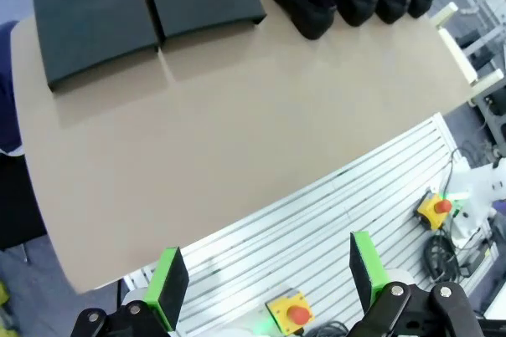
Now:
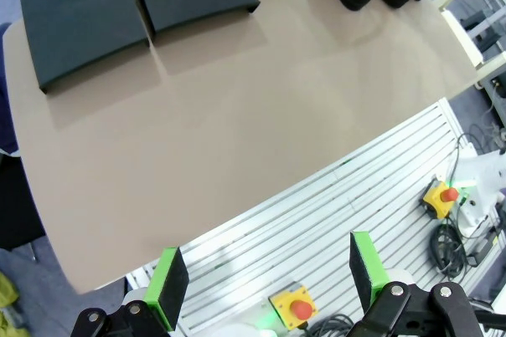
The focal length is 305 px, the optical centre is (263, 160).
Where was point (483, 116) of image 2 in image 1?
[476, 133]
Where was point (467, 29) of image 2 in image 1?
[462, 47]
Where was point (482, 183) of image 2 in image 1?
[475, 195]
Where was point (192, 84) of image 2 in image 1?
[198, 90]
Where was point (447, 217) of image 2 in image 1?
[441, 229]
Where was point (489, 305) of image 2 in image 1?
[482, 315]
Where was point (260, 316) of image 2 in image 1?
[257, 321]
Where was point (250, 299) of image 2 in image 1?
[247, 305]
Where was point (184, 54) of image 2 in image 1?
[191, 61]
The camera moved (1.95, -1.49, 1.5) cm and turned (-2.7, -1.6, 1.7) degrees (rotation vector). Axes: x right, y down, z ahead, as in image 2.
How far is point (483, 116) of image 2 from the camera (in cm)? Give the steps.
Match in image 1: (476, 133)
Lens distortion: too large to triangulate
Estimated depth ≈ 200.6 cm
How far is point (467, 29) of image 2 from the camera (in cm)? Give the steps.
Match in image 1: (462, 47)
Lens distortion: too large to triangulate
Estimated depth ≈ 207.5 cm
